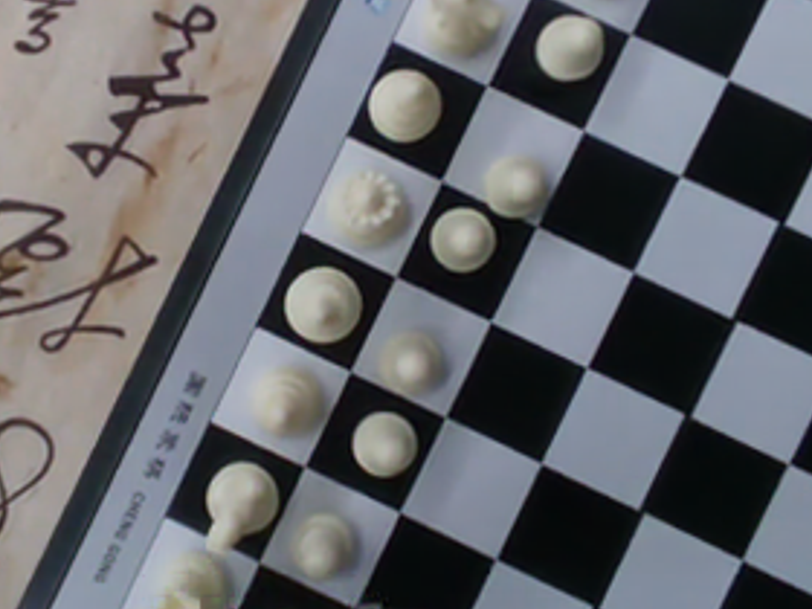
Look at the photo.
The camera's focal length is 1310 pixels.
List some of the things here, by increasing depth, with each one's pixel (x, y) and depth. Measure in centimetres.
white chess piece: [569, 47]; 26.8 cm
white chess piece: [517, 187]; 26.9 cm
white chess piece: [404, 105]; 27.0 cm
white chess piece: [462, 239]; 27.0 cm
white chess piece: [242, 500]; 27.1 cm
white chess piece: [323, 305]; 27.1 cm
white chess piece: [384, 445]; 27.1 cm
white chess piece: [323, 546]; 27.1 cm
white chess piece: [288, 401]; 27.2 cm

